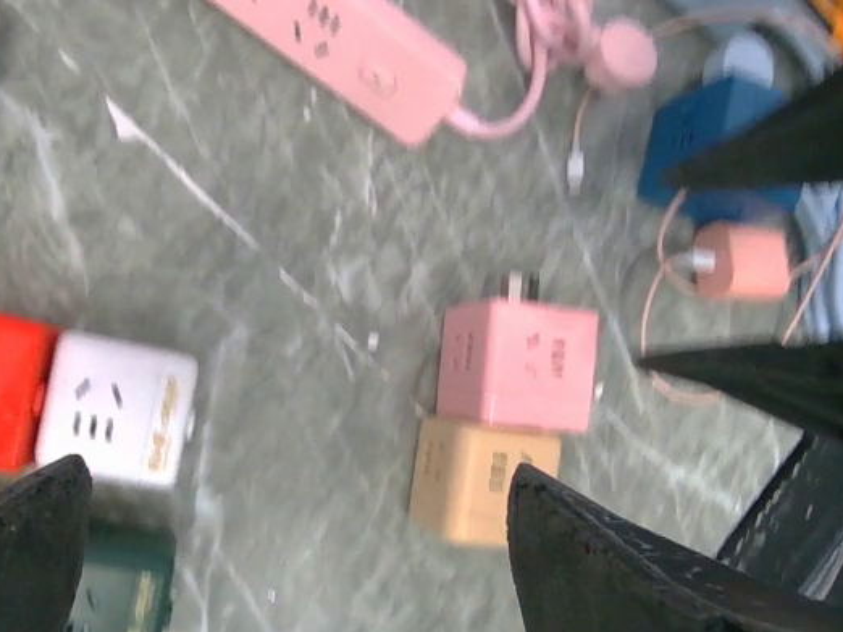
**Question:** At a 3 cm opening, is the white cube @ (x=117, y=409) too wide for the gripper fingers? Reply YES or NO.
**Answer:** YES

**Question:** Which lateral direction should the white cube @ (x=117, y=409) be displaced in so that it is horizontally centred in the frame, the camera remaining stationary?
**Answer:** right

